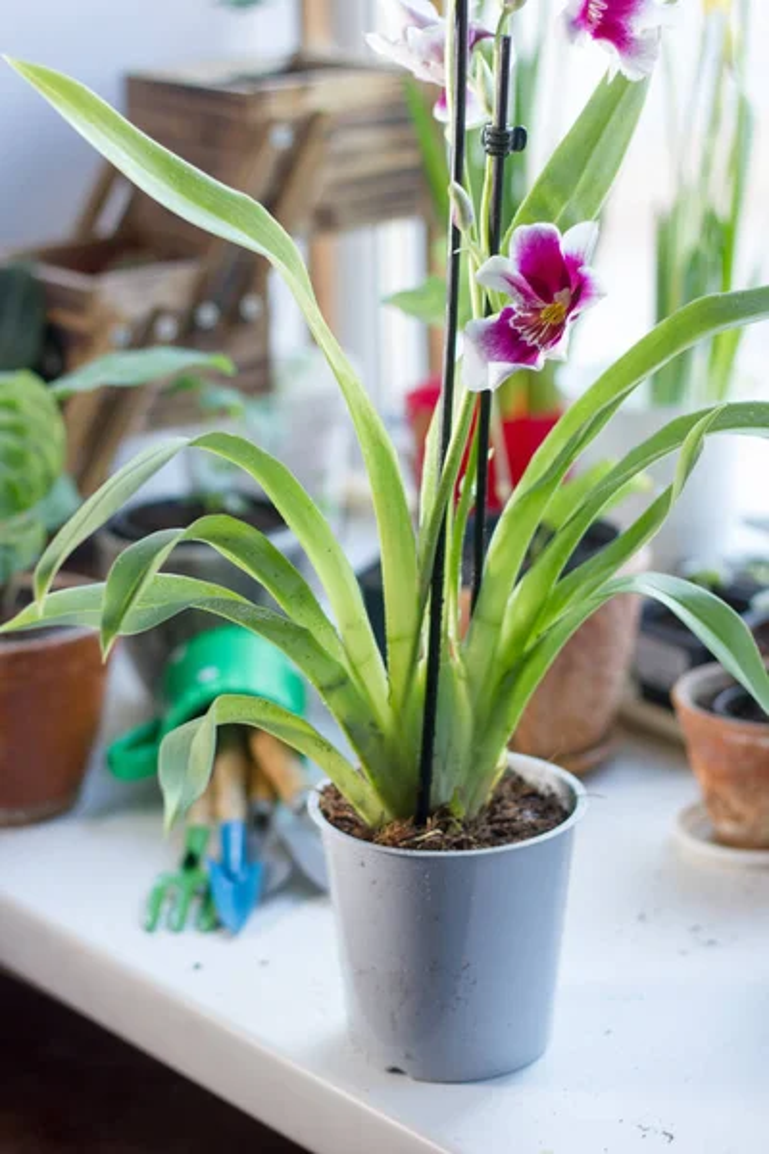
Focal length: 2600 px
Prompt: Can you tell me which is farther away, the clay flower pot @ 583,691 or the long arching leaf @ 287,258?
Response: clay flower pot

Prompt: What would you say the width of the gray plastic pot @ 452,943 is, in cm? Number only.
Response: 10.8

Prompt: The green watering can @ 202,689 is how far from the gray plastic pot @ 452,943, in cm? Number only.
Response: 32.8

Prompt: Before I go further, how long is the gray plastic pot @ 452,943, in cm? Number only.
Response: 15.3

